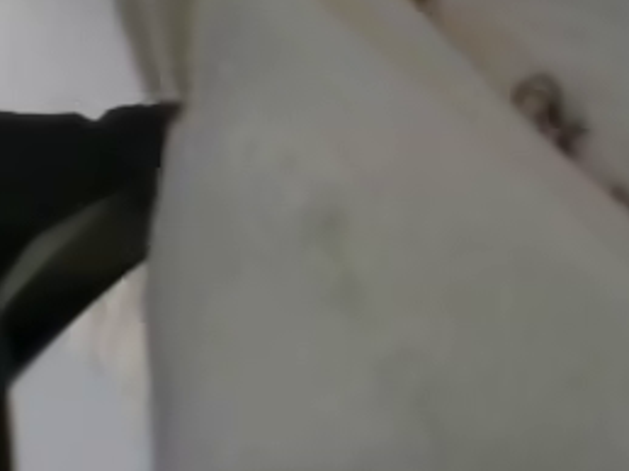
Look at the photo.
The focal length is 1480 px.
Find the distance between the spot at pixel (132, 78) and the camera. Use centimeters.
23.1 centimeters
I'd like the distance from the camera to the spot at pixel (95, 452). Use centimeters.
26.0 centimeters
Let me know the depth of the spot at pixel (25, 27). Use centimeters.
24.1 centimeters
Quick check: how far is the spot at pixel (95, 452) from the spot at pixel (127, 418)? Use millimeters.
12 millimeters
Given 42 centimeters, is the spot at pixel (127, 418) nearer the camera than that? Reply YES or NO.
YES
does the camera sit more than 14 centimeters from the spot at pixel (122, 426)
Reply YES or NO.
YES
